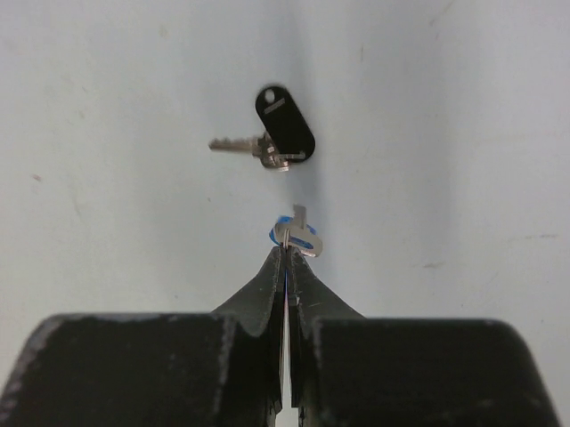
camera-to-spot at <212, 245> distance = 0.223 m
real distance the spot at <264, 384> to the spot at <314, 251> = 0.143 m
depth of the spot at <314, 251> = 0.202 m
